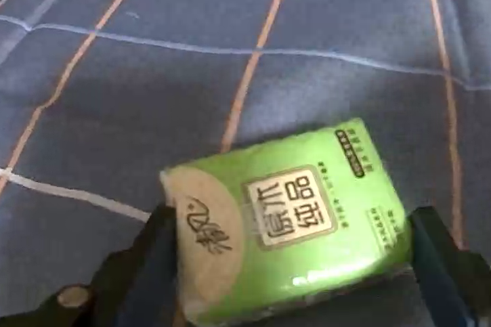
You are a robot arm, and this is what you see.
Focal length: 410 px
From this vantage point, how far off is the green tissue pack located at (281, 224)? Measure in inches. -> ~4 inches
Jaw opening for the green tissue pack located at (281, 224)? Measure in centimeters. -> ~6 centimeters
